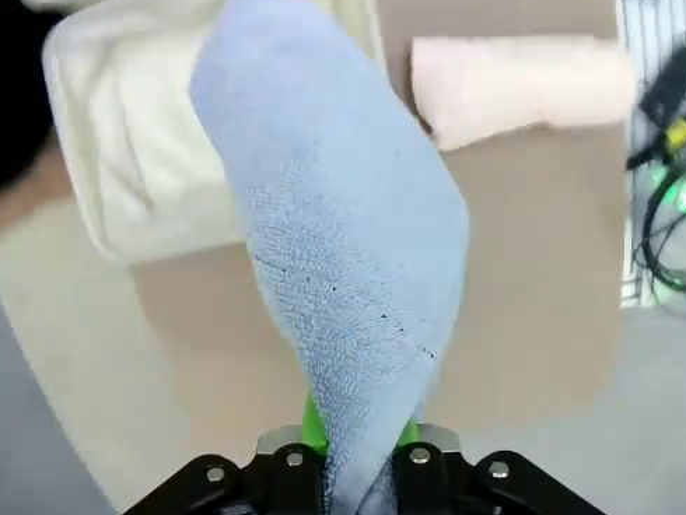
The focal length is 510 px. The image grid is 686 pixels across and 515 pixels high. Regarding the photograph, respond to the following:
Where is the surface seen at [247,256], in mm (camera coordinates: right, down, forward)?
(-107, -1, 559)

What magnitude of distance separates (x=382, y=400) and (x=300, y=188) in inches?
2.65

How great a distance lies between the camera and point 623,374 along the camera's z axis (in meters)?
1.683

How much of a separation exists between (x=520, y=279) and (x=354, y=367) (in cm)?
49.1

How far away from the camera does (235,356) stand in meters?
0.607

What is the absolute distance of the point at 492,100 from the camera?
1.412ft

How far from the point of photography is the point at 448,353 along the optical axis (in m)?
0.610

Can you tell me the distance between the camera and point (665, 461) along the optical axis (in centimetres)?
190.0

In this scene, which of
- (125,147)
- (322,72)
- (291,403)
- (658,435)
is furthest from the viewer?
(658,435)

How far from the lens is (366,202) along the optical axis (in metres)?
0.152

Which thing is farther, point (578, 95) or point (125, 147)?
point (125, 147)

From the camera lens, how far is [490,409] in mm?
644

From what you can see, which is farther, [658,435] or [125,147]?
[658,435]

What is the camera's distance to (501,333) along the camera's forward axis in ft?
1.970

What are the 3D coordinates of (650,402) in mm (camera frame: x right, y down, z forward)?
(1251, 586, 1744)

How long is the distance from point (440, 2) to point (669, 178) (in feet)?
1.516

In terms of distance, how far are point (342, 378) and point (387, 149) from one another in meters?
0.080

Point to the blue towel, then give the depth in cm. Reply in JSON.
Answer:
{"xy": [336, 224], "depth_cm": 14.5}
